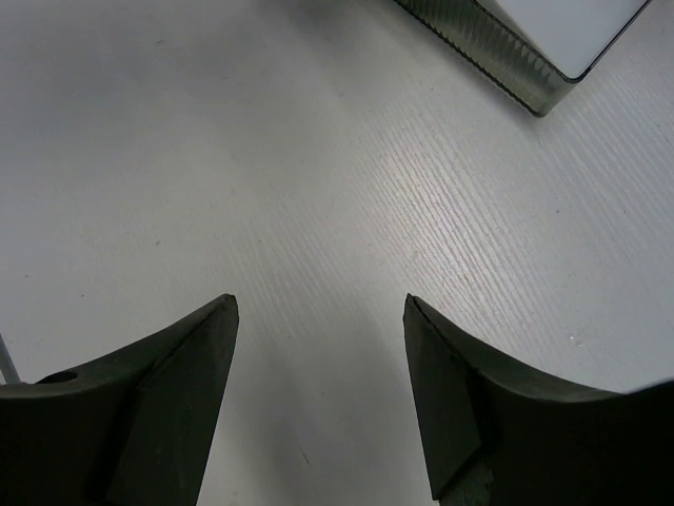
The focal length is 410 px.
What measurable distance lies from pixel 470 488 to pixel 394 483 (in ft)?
0.626

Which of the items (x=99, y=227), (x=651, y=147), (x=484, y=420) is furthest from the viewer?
(x=99, y=227)

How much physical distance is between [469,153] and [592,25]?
0.310 feet

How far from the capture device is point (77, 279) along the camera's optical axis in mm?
286

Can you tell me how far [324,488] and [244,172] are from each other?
0.208 meters

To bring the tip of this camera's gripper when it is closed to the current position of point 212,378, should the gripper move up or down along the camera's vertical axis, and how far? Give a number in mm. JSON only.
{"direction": "down", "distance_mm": 19}

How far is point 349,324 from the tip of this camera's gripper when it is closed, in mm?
113

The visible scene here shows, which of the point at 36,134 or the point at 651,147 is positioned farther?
the point at 36,134

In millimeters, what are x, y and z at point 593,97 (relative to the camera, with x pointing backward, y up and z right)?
(-251, 99, 157)

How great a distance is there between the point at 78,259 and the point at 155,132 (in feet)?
0.344

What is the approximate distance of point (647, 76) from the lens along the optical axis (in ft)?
0.811

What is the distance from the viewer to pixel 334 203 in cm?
26.7

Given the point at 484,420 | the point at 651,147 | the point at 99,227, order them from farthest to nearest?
the point at 99,227, the point at 651,147, the point at 484,420

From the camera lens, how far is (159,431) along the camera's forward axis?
0.086 meters

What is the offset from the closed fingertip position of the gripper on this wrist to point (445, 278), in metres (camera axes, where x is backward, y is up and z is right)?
(-0.104, 0.005, 0.073)

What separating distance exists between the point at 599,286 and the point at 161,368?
0.812 ft

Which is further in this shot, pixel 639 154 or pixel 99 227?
pixel 99 227

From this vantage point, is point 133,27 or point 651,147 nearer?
point 651,147

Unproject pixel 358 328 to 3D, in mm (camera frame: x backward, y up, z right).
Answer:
(-258, -43, 13)

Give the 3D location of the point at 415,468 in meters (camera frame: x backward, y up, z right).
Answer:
(-0.247, -0.126, 0.047)

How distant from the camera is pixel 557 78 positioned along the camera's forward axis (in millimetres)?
215

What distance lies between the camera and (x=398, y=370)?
0.253 m

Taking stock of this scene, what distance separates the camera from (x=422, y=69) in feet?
0.873

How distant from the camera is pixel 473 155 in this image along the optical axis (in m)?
0.257

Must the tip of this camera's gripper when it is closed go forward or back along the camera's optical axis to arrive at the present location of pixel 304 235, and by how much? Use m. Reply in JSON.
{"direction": "forward", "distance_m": 0.118}

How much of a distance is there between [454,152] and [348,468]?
207mm

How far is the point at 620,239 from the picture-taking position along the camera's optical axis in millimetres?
242
